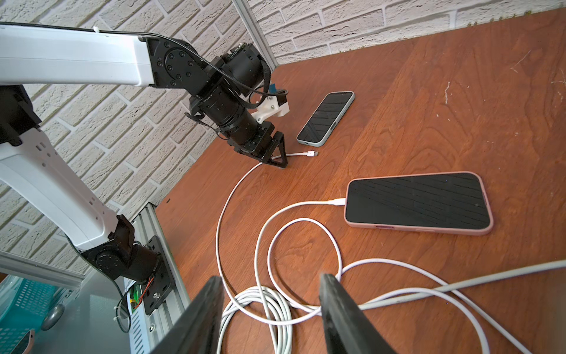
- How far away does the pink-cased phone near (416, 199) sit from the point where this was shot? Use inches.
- 10.1 in
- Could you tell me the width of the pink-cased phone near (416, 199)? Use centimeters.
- 7.7 cm
